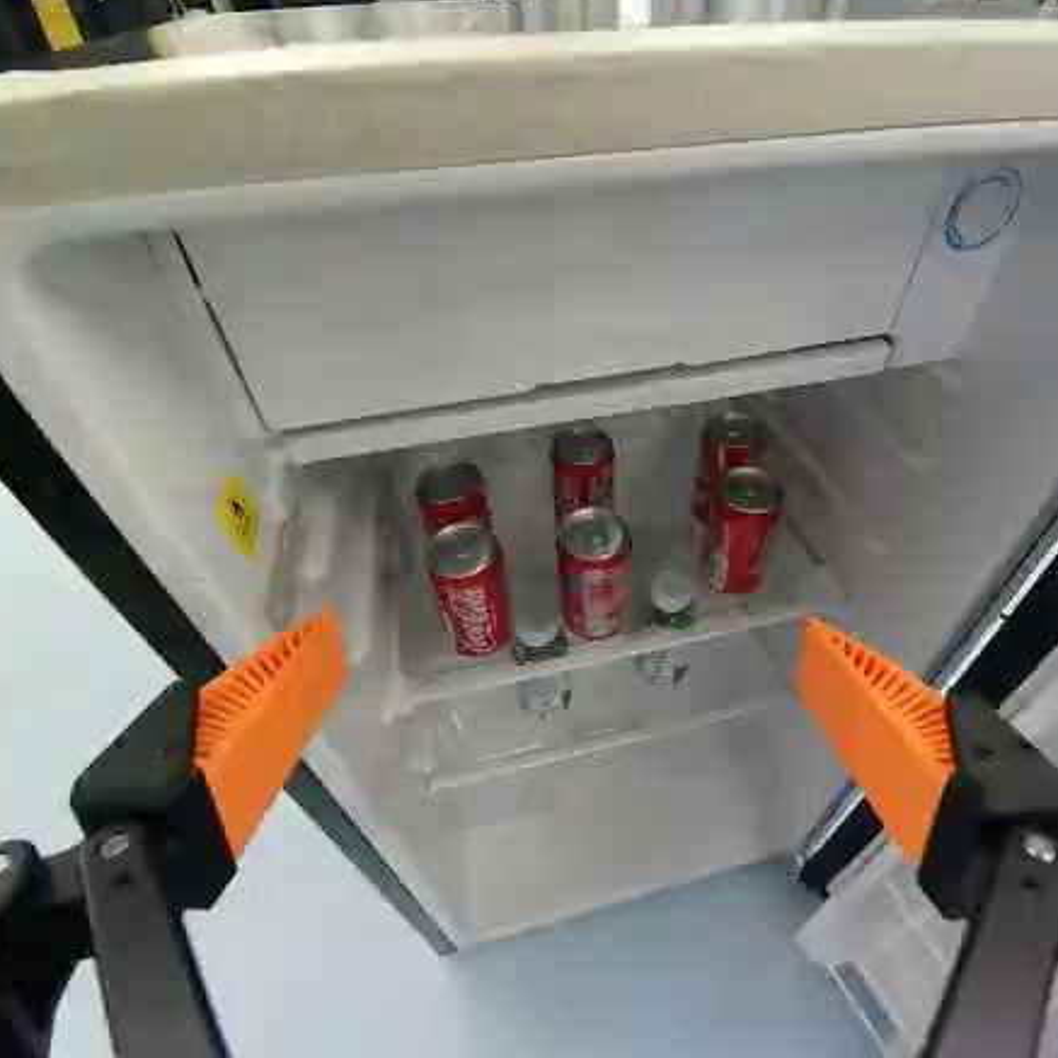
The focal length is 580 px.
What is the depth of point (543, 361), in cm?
28.2
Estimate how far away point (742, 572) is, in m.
0.49
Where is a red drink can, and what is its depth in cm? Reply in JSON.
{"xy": [449, 490], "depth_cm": 47.2}
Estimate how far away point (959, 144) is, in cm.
17.1
